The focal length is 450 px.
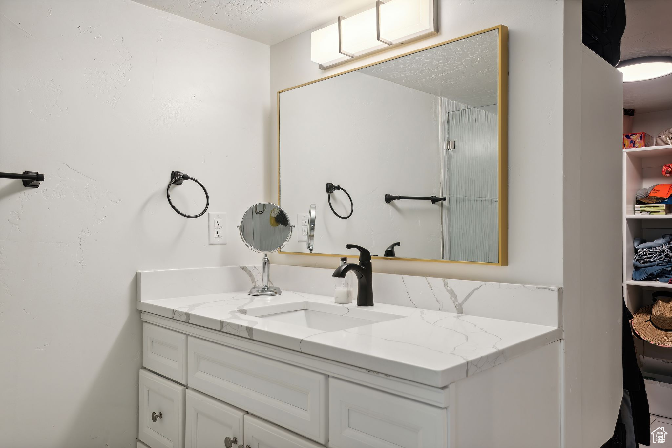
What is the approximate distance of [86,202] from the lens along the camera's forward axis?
1.61 metres

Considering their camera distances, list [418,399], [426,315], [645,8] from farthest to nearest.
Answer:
1. [645,8]
2. [426,315]
3. [418,399]

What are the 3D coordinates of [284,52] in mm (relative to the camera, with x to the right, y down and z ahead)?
(-242, -807, 2137)

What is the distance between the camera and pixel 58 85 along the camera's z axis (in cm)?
156

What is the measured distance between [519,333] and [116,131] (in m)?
1.53

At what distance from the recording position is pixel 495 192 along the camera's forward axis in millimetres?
1374

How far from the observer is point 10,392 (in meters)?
1.46

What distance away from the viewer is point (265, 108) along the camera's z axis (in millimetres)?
2176

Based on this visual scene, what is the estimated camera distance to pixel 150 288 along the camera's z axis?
1735mm

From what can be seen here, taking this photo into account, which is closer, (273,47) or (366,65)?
(366,65)

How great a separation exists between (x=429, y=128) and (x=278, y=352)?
34.9 inches

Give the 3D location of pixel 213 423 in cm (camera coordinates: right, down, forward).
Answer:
(-37, 60, 137)

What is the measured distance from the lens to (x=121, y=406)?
5.59 ft

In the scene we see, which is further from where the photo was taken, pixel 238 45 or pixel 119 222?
pixel 238 45

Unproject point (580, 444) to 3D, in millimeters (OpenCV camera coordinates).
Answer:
(720, 649, 1335)

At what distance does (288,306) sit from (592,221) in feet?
3.49

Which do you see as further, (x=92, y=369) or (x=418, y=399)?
(x=92, y=369)

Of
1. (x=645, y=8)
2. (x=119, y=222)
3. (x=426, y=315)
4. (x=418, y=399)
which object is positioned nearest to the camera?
(x=418, y=399)

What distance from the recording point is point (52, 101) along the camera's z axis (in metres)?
1.55

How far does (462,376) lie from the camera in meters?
0.90

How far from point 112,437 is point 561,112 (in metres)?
1.87

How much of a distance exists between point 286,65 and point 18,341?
5.01 feet

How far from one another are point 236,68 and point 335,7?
53 cm
